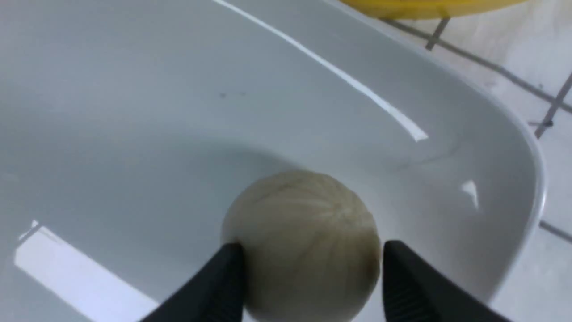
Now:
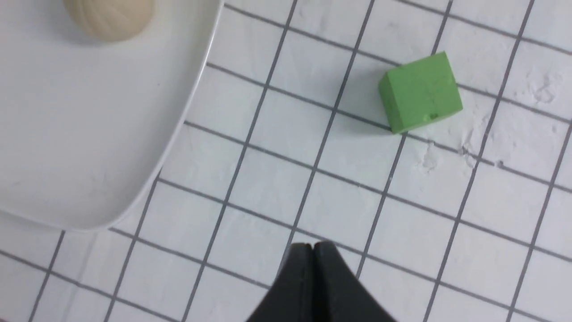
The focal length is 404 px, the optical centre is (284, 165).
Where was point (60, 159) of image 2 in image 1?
out of view
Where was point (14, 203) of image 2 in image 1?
out of view
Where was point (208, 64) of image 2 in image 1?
out of view
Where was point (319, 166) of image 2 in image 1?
out of view
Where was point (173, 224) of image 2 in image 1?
out of view
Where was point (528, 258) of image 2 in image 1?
out of view
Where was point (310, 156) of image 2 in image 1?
out of view
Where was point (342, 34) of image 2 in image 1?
out of view
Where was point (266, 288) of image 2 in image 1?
out of view
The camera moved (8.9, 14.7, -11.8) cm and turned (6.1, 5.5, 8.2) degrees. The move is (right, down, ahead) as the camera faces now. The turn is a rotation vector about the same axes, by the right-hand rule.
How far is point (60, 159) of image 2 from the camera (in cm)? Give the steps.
In image 1: out of view, so can't triangulate
Depth ≈ 26.7 cm
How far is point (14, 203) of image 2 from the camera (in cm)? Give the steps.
In image 1: out of view, so can't triangulate
Depth ≈ 26.2 cm
